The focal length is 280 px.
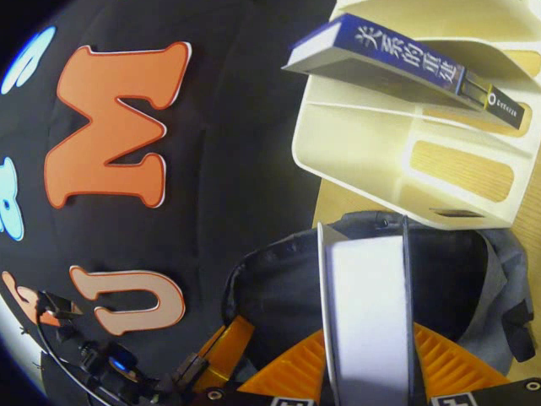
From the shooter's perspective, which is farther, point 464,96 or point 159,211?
point 159,211

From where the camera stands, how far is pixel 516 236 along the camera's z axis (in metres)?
0.19

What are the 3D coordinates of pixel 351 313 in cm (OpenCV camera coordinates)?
(3.1, 5.2, 9.9)

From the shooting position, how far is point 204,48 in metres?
0.44

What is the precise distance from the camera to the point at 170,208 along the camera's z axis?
1.840 ft

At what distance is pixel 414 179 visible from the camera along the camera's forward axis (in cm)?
35.2

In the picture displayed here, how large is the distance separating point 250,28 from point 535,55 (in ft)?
1.62

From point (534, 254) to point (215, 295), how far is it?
71.0 centimetres

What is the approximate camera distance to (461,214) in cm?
21.3

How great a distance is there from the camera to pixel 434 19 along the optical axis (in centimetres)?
21.5

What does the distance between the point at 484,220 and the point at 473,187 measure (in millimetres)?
76

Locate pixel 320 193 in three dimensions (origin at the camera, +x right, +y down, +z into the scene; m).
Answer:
(0.127, -0.027, 0.688)

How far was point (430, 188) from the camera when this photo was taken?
0.32 metres

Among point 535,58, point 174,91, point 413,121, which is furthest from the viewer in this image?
point 174,91

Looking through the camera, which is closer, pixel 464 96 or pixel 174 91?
pixel 464 96

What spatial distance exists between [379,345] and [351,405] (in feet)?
0.12

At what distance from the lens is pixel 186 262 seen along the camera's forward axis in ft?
2.06

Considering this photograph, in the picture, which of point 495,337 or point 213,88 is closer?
point 495,337

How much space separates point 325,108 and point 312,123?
0.097 ft

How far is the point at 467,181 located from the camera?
0.26 meters

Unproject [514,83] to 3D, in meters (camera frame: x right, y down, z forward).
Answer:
(0.238, -0.158, 0.171)

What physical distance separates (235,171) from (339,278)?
0.50m

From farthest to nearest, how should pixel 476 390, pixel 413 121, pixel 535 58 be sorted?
pixel 413 121 → pixel 535 58 → pixel 476 390
